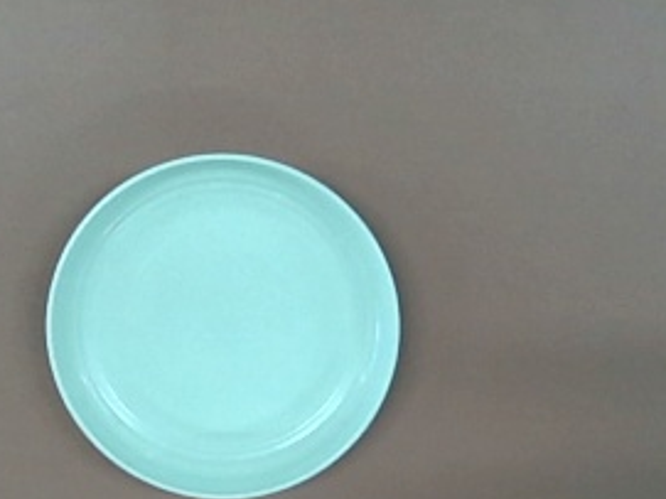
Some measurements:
I'm about to grab the green plate at (222, 325). How wide is it? Report lengths in m. Just the number.
0.201
Along the viewing direction, how far away is the green plate at (222, 325)? Report lengths in m. Just the number.
0.557
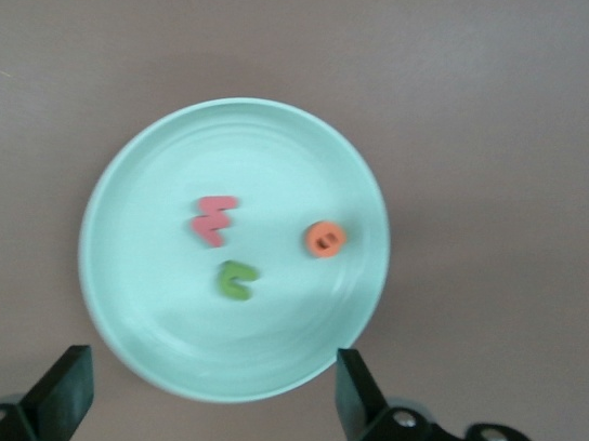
I'm about to grab the round mint-green plate at (144, 312). How wide is it? Report lengths in m. Just the number.
0.201
Along the viewing direction, how far away is the round mint-green plate at (144, 312)? Report lengths in m. Just the number.
0.280
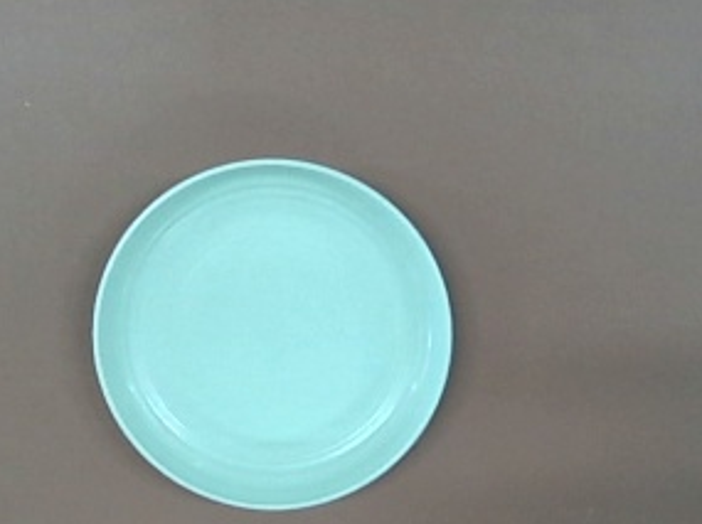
Along the viewing direction, how far away is the green plate at (269, 335)? Report lengths in m. Just the number.
0.550
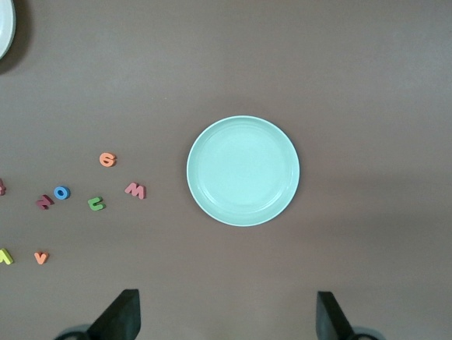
Along the viewing direction, how far away is the pale green plate at (243, 171)? Report lengths in m. Just the number.
0.552
